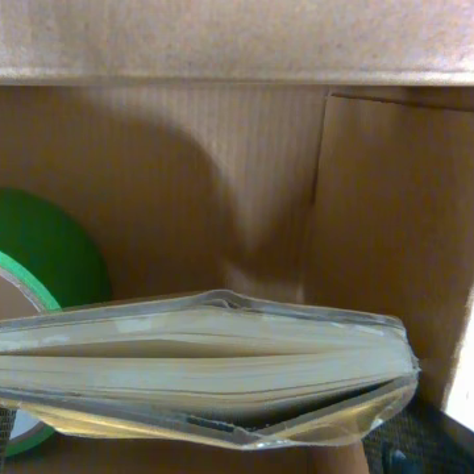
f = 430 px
the green tape roll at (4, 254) lateral side vs the fingertips = left
Aim at the green tape roll image vertical direction = up
the green tape roll depth (from camera) = 0.13 metres
